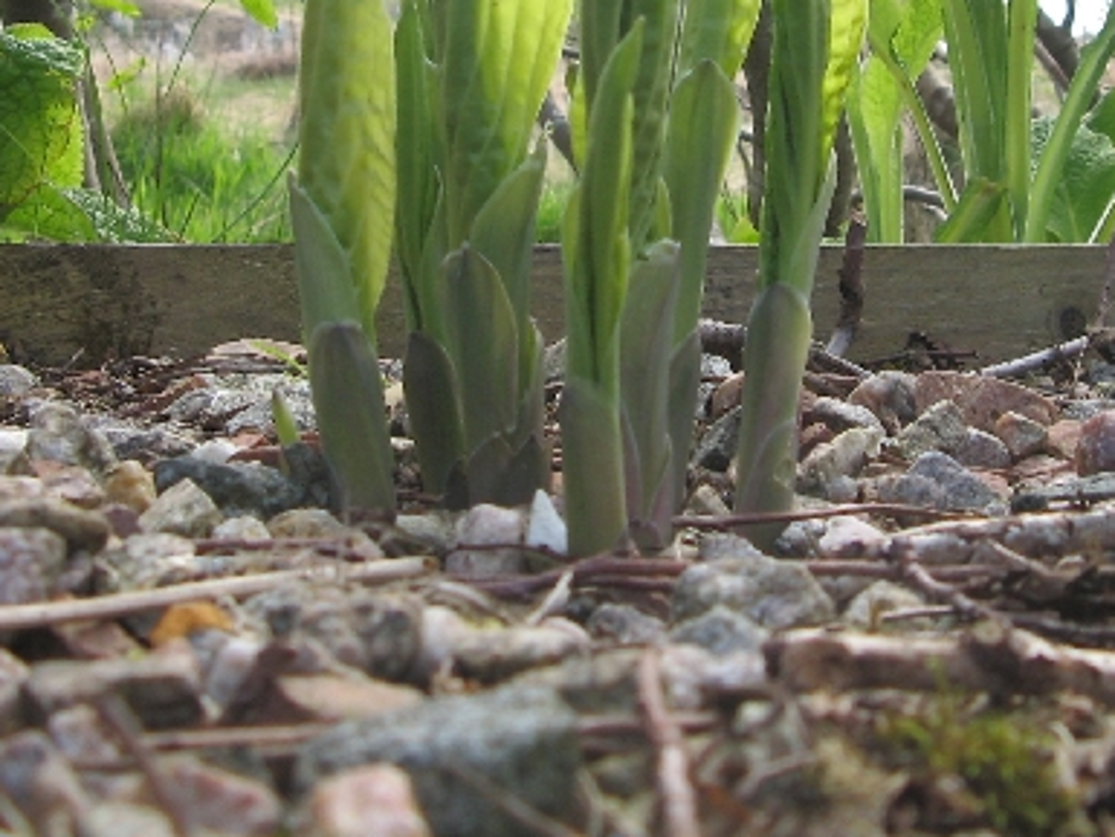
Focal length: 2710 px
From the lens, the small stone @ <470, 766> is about 323 millimeters away.
